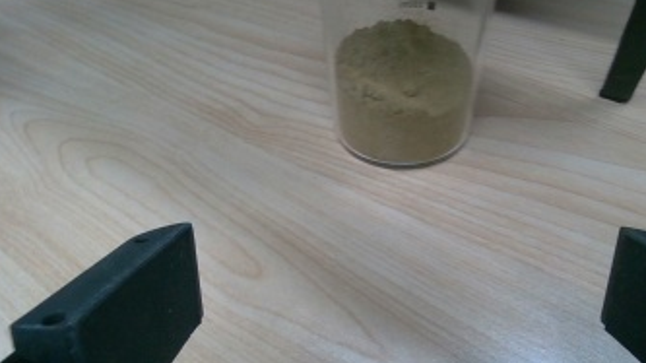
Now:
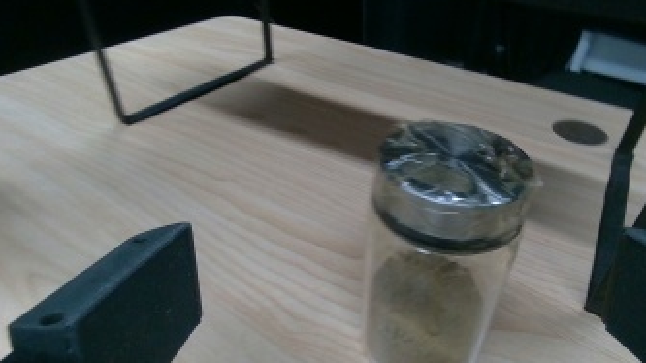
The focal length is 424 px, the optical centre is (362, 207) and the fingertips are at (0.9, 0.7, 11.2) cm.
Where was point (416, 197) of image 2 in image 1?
out of view
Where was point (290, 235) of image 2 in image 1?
[263, 49]
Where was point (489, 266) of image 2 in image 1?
[474, 22]
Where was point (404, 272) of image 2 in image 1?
[371, 38]
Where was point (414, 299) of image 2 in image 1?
[387, 63]
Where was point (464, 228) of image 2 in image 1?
out of view
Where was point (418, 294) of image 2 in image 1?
[391, 57]
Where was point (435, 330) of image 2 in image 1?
[412, 91]
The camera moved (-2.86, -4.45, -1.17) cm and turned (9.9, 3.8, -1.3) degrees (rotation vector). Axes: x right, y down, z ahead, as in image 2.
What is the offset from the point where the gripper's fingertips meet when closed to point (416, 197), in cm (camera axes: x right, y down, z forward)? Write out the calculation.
Same point in image 1: out of view, so can't triangulate
Estimated depth ≈ 16.6 cm
Right of the camera = (x - centre x) × depth / focal length = (416 - 362) × 16.6 / 424 = 2.1 cm
Down from the camera = (y - centre y) × depth / focal length = (197 - 207) × 16.6 / 424 = -0.4 cm
Offset = (right, down, depth) - fingertips = (2.1, -0.4, 16.6) - (0.9, 0.7, 11.2) = (1.2, -1.1, 5.4) cm
Between the fingers? no
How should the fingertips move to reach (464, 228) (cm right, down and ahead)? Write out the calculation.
Same point in image 1: out of view, so can't triangulate
Estimated depth ≈ 17.0 cm
Right of the camera = (x - centre x) × depth / focal length = (464 - 362) × 17.0 / 424 = 4.1 cm
Down from the camera = (y - centre y) × depth / focal length = (228 - 207) × 17.0 / 424 = 0.8 cm
Offset = (right, down, depth) - fingertips = (4.1, 0.8, 17.0) - (0.9, 0.7, 11.2) = (3.2, 0.1, 5.8) cm
Between the fingers? no
